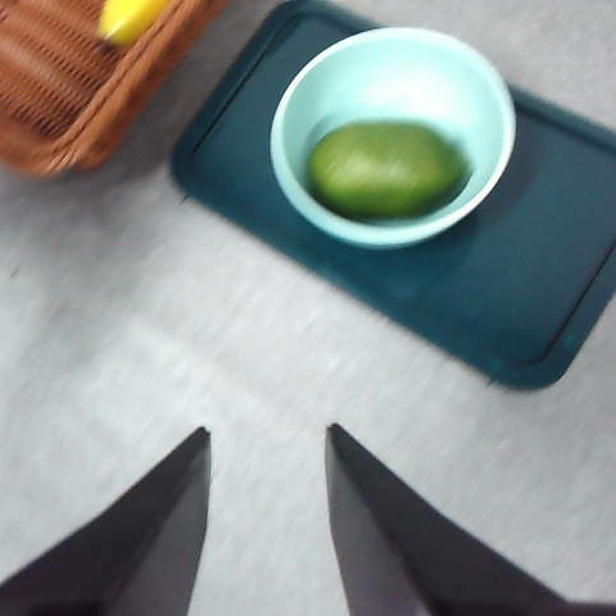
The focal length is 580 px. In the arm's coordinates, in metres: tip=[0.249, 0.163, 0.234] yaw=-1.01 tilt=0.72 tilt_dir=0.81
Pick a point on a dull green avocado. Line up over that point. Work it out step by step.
Dull green avocado: at (384, 168)
Going straight down, the gripper lands at: (344, 479)
Error right in the image ≈ 0.030 m
Error up in the image ≈ 0.153 m
Image right, in the arm's axes = (cos(yaw), sin(yaw)) = (cos(-1.01), sin(-1.01)) = (0.532, -0.847)
Image up, in the arm's axes = (-sin(yaw), cos(yaw)) = (0.847, 0.532)
Move = error right × image right + error up × image up = 0.030 × (0.532, -0.847) + 0.153 × (0.847, 0.532) = (0.146, 0.056) m
Goal = tip + move = (0.249, 0.163) + (0.146, 0.056) = (0.395, 0.219) m
Distance to move = √(0.146² + 0.056²) = 0.156 m
Already lined up (within 0.02 m)? 0.156 ≥ 0.02, so no
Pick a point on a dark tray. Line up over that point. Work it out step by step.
Dark tray: at (590, 243)
Going straight down, the gripper lands at: (344, 479)
Error right in the image ≈ 0.141 m
Error up in the image ≈ 0.126 m
Image right, in the arm's axes = (cos(yaw), sin(yaw)) = (cos(-1.01), sin(-1.01)) = (0.532, -0.847)
Image up, in the arm's axes = (-sin(yaw), cos(yaw)) = (0.847, 0.532)
Move = error right × image right + error up × image up = 0.141 × (0.532, -0.847) + 0.126 × (0.847, 0.532) = (0.182, -0.052) m
Goal = tip + move = (0.249, 0.163) + (0.182, -0.052) = (0.431, 0.111) m
Distance to move = √(0.182² + (-0.052)²) = 0.189 m
Already lined up (within 0.02 m)? 0.189 ≥ 0.02, so no
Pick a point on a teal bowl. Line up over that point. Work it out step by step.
Teal bowl: at (485, 89)
Going straight down, the gripper lands at: (344, 479)
Error right in the image ≈ 0.083 m
Error up in the image ≈ 0.191 m
Image right, in the arm's axes = (cos(yaw), sin(yaw)) = (cos(-1.01), sin(-1.01)) = (0.532, -0.847)
Image up, in the arm's axes = (-sin(yaw), cos(yaw)) = (0.847, 0.532)
Move = error right × image right + error up × image up = 0.083 × (0.532, -0.847) + 0.191 × (0.847, 0.532) = (0.206, 0.031) m
Goal = tip + move = (0.249, 0.163) + (0.206, 0.031) = (0.455, 0.194) m
Distance to move = √(0.206² + 0.031²) = 0.208 m
Already lined up (within 0.02 m)? 0.208 ≥ 0.02, so no
